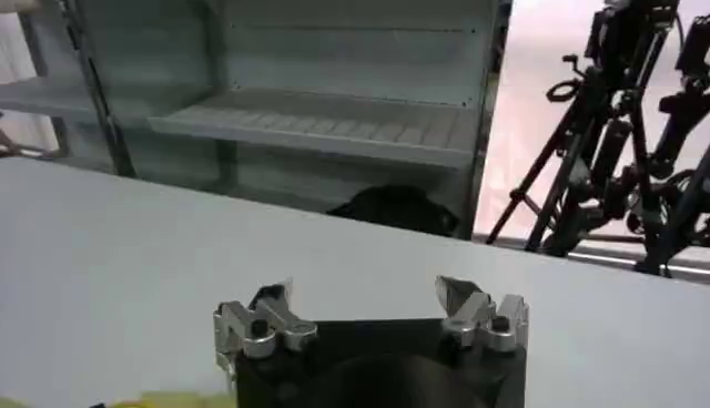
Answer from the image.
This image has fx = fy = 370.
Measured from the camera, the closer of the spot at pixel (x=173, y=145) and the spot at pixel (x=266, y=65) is the spot at pixel (x=266, y=65).
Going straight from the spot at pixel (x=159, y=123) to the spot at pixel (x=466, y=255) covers 1001 mm.
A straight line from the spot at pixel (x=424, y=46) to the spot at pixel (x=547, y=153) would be 461 mm long.
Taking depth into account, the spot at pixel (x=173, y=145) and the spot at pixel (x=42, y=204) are 1108 mm apart.
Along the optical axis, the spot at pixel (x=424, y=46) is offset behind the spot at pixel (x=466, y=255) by 689 mm.
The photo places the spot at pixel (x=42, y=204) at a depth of 465 mm.
